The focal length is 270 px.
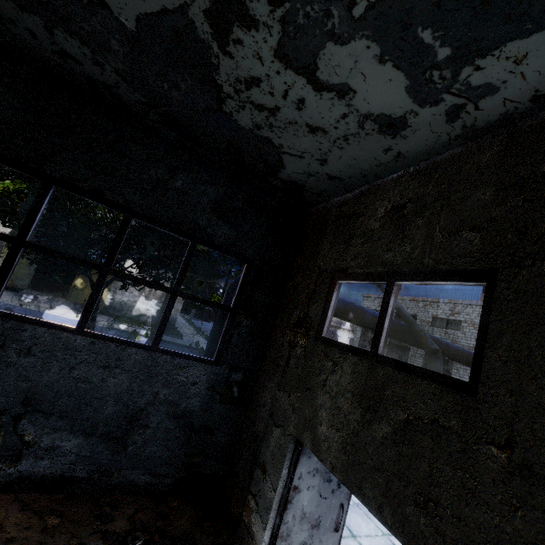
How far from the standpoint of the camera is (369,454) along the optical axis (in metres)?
3.31

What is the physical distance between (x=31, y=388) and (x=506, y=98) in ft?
25.4

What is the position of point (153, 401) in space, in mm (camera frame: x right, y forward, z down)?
(-2323, 5328, 2523)

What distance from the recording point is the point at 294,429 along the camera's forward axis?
182 inches

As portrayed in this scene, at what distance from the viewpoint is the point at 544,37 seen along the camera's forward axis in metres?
2.37

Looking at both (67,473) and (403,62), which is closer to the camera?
(403,62)

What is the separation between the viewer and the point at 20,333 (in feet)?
14.7

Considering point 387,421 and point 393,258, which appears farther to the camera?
point 393,258

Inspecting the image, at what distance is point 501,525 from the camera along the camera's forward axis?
2.15m

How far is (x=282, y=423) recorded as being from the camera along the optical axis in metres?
4.95

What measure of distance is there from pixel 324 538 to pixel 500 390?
4.18m

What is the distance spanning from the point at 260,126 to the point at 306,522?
262 inches

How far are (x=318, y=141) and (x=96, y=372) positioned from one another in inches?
221

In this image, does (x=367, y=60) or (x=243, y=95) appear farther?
(x=243, y=95)

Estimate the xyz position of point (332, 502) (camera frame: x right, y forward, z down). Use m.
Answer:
(1.03, 4.66, 3.94)

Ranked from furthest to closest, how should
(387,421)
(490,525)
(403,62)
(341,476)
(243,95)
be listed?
(243,95)
(341,476)
(387,421)
(403,62)
(490,525)

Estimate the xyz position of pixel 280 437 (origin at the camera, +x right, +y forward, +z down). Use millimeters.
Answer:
(144, 4859, 2938)

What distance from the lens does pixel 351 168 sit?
194 inches

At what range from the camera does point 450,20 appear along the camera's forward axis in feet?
8.07

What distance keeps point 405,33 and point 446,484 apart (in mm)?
4322

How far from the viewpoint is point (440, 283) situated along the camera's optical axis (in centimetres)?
340

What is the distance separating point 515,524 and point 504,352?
129 cm

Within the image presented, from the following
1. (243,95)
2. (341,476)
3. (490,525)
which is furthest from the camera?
(243,95)
